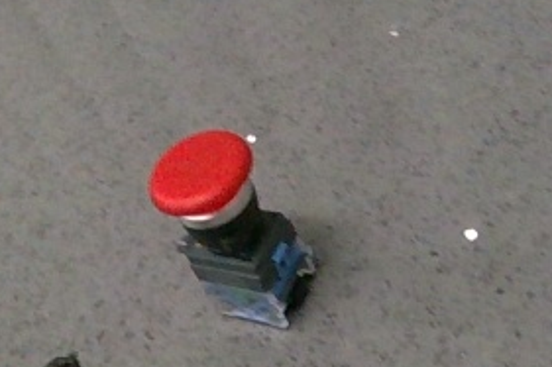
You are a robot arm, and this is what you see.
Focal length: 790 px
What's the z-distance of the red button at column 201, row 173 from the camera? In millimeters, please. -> Approximately 263 millimeters.
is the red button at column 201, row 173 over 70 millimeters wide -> no
